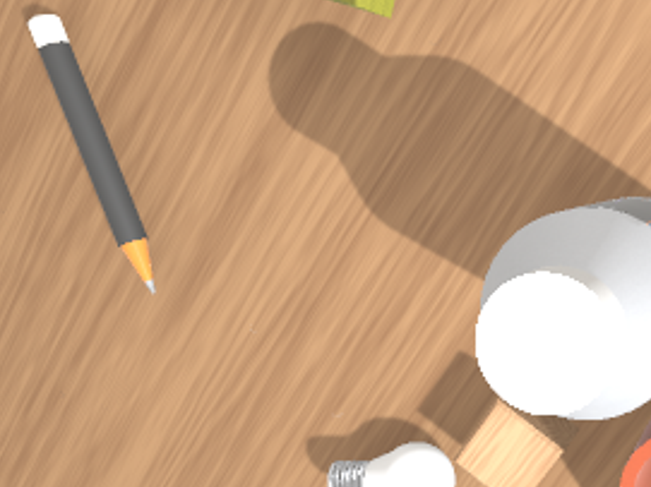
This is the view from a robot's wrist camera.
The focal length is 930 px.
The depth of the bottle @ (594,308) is 7.1 in.
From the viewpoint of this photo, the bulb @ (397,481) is 12.0 in away.
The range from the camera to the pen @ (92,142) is 14.4 in.
